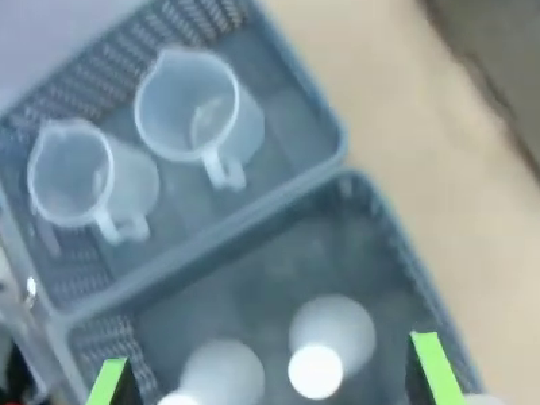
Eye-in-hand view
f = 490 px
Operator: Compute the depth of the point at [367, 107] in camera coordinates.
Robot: 49.2 cm
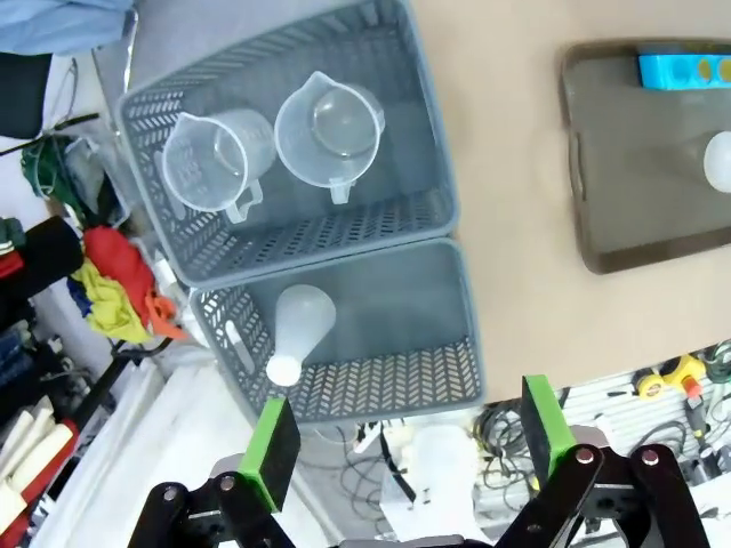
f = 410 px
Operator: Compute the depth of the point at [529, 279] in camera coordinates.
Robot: 52.6 cm
